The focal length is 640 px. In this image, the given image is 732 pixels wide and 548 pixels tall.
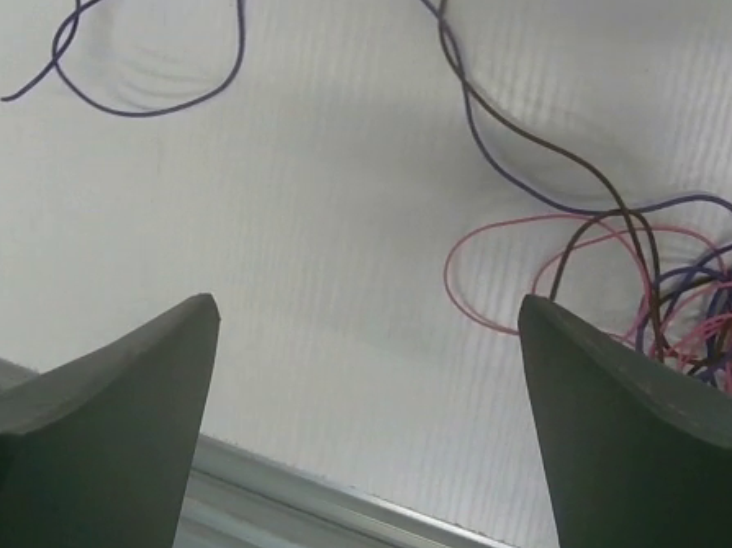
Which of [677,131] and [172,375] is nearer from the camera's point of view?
[172,375]

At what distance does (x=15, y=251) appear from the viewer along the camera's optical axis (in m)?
0.320

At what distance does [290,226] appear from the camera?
0.264 metres

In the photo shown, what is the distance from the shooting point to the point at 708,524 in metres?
0.069

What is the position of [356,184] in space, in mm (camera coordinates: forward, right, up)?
(249, -4, 36)

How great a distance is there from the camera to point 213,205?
274 mm

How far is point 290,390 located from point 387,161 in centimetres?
11.2

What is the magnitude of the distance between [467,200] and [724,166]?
0.086 meters

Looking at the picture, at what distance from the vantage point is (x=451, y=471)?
0.271m

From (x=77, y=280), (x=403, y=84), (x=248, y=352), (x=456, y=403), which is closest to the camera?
(x=403, y=84)

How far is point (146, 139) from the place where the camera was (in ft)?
0.909

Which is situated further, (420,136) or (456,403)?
(456,403)

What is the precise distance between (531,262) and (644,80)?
7.3cm

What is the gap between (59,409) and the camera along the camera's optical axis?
84mm

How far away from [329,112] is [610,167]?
0.346ft

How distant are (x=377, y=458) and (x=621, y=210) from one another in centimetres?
14.6

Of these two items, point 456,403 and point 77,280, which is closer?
point 456,403

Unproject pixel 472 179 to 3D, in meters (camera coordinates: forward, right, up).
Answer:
(0.234, 0.039, 0.036)

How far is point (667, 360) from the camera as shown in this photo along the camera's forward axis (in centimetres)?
22.0

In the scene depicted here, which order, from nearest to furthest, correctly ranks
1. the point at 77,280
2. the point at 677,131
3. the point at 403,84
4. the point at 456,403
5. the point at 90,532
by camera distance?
the point at 90,532
the point at 677,131
the point at 403,84
the point at 456,403
the point at 77,280

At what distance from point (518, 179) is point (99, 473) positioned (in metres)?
0.177

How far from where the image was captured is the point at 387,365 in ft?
0.874

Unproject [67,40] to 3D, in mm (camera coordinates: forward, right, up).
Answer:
(278, -133, 105)
